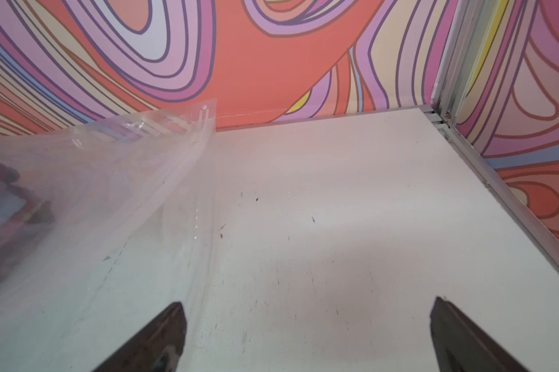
Q: Tell me the along-axis distance from the gripper's tips to the bag located at column 95, row 179. Reply in plain English.
A: About 9.0 inches, forward only.
Q: Quick one: lateral offset from the jaws to the bag located at column 95, row 179? Reply in plain English.
A: My estimate is 11.2 inches to the left.
